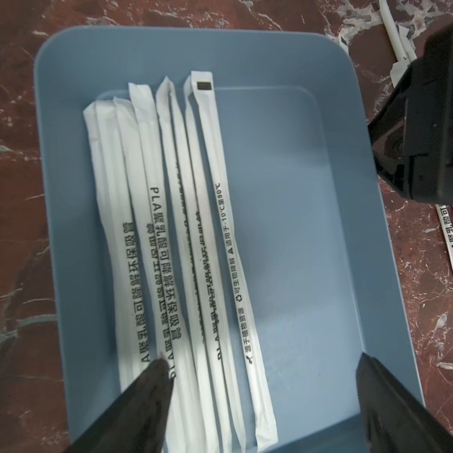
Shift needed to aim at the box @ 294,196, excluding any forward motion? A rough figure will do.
Right 23 mm and up 19 mm
